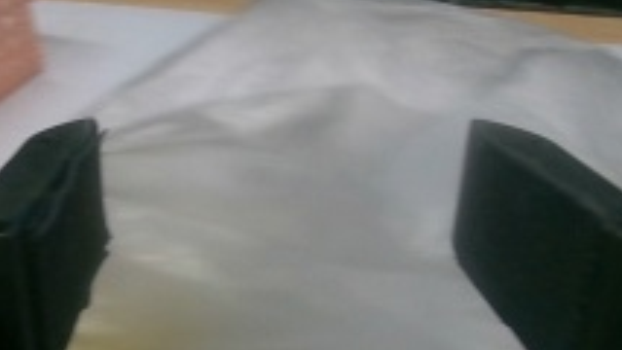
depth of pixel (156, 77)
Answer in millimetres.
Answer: Around 451 millimetres.
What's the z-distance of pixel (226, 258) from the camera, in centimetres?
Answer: Around 30.2 centimetres.
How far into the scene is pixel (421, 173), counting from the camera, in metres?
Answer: Maybe 0.356 metres.
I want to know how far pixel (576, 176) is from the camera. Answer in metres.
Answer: It's 0.085 metres away.
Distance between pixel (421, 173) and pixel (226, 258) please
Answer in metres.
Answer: Looks like 0.120 metres.
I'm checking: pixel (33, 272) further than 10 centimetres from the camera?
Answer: No.
